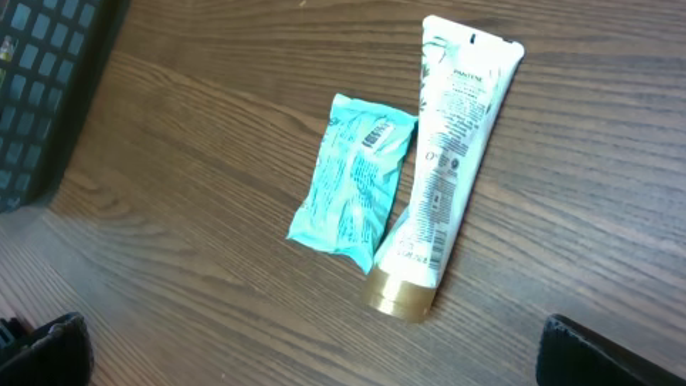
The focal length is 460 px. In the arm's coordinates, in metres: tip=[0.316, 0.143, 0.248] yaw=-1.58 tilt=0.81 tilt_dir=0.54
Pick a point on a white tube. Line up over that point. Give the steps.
White tube: pixel (447, 151)
Going straight down, the gripper lands at: (491, 300)
Gap right in the image ≈ -0.015 m
Gap up in the image ≈ 0.097 m
Image right, in the arm's axes = (cos(yaw), sin(yaw)) = (cos(-1.58), sin(-1.58)) = (-0.009, -1.000)
Image up, in the arm's axes = (-sin(yaw), cos(yaw)) = (1.000, -0.009)
Move = gap right × image right + gap up × image up = -0.015 × (-0.009, -1.000) + 0.097 × (1.000, -0.009) = (0.097, 0.014) m
Goal = tip + move = (0.316, 0.143) + (0.097, 0.014) = (0.413, 0.157) m
Length of the move = √(0.097² + 0.014²) = 0.098 m
Lined up already (within 0.02 m)? 0.098 ≥ 0.02, so no
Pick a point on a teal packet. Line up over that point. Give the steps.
Teal packet: pixel (353, 183)
Going straight down, the gripper lands at: (491, 300)
Gap right in the image ≈ -0.090 m
Gap up in the image ≈ 0.085 m
Image right, in the arm's axes = (cos(yaw), sin(yaw)) = (cos(-1.58), sin(-1.58)) = (-0.009, -1.000)
Image up, in the arm's axes = (-sin(yaw), cos(yaw)) = (1.000, -0.009)
Move = gap right × image right + gap up × image up = -0.090 × (-0.009, -1.000) + 0.085 × (1.000, -0.009) = (0.086, 0.089) m
Goal = tip + move = (0.316, 0.143) + (0.086, 0.089) = (0.402, 0.232) m
Length of the move = √(0.086² + 0.089²) = 0.124 m
Lined up already (within 0.02 m)? 0.124 ≥ 0.02, so no
